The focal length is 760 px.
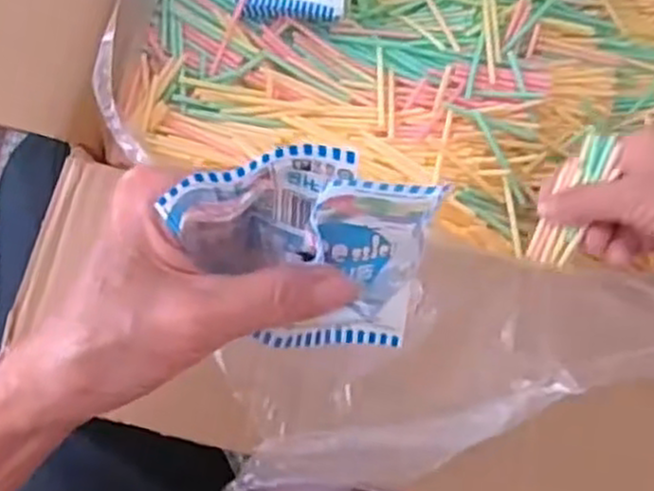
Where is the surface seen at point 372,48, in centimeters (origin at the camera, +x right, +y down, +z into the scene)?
(3.0, -13.0, 50.7)

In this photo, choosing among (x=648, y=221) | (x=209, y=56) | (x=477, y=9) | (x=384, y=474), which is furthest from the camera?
(x=477, y=9)

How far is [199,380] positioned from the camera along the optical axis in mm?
367

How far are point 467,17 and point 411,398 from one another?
0.280m

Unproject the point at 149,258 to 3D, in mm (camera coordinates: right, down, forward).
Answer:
(-60, 4, 254)

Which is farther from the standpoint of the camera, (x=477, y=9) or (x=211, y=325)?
(x=477, y=9)

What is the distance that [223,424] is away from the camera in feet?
1.206

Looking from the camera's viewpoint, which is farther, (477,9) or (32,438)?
(477,9)

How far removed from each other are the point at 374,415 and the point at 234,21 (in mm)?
259

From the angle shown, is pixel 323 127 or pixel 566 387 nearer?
pixel 566 387

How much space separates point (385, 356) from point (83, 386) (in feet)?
0.541

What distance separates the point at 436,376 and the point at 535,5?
0.983 feet

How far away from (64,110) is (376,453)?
0.798 feet

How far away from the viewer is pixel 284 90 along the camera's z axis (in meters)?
0.482

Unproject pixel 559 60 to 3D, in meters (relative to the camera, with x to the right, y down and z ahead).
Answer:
(0.156, -0.126, 0.531)

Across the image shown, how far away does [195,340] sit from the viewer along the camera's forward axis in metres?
0.255

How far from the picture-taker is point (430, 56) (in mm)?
514

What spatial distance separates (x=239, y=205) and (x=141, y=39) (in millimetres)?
249

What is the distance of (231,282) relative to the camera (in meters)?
0.258

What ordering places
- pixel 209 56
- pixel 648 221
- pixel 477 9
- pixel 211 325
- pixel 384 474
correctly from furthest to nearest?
1. pixel 477 9
2. pixel 209 56
3. pixel 648 221
4. pixel 384 474
5. pixel 211 325

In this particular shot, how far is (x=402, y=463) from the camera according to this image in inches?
13.90

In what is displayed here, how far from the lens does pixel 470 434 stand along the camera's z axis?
1.176ft

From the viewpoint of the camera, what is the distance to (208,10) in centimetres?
48.2
